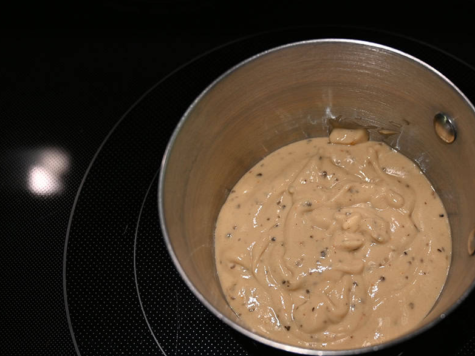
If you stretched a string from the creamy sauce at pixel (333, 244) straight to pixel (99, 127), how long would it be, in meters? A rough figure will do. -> 0.17 meters.
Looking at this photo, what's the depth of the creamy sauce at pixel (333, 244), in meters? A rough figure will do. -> 0.38 meters.
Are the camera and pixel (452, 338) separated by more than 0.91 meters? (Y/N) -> N.
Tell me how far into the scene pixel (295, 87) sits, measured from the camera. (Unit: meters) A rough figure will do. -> 0.39 meters.
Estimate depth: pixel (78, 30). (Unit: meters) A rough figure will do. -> 0.46 meters.
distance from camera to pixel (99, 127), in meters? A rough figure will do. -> 0.43 meters.
